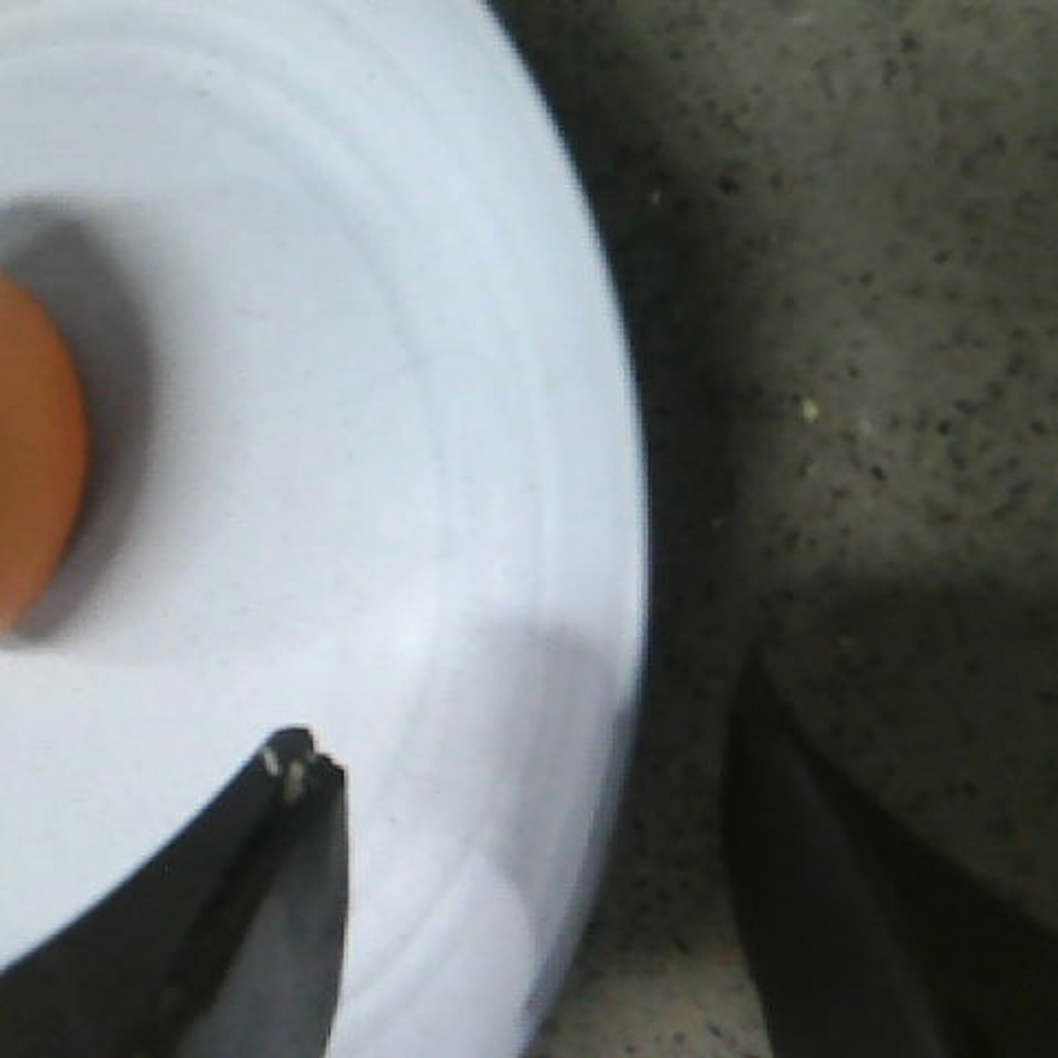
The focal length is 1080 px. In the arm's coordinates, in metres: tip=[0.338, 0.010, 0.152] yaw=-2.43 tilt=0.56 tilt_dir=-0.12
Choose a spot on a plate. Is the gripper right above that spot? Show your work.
Plate: at (468, 444)
Where the gripper would land: (576, 776)
Offset right in the picture: about -0.022 m
Offset up in the picture: about 0.042 m
Picture right, in the arm's axes = (cos(yaw), sin(yaw)) = (cos(-2.43), sin(-2.43)) = (-0.757, -0.653)
Picture up, in the arm's axes = (-sin(yaw), cos(yaw)) = (0.653, -0.757)
Move = offset right * picture right + offset up * picture up = -0.022 * (-0.757, -0.653) + 0.042 * (0.653, -0.757) = (0.044, -0.017) m
Goal = tip + move = (0.338, 0.010) + (0.044, -0.017) = (0.382, -0.007) m
Length of the move = sqrt(0.044^2 + (-0.017)^2) = 0.047 m
Lined up (within 0.02 m)? 0.047 >= 0.02, so no
